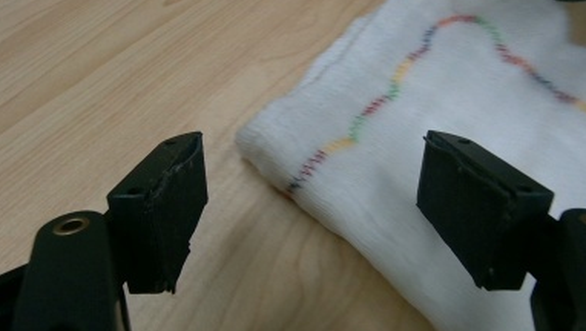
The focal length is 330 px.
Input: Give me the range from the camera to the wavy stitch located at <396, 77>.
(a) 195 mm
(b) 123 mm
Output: (b)
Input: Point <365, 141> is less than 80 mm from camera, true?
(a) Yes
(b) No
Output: (b)
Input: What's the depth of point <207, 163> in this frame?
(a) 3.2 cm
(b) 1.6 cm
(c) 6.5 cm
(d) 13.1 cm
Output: (d)
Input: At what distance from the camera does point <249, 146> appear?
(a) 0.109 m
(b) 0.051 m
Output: (a)
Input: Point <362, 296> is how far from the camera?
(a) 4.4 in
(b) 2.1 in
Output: (a)
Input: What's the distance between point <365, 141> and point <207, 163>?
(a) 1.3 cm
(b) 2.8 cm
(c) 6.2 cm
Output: (c)
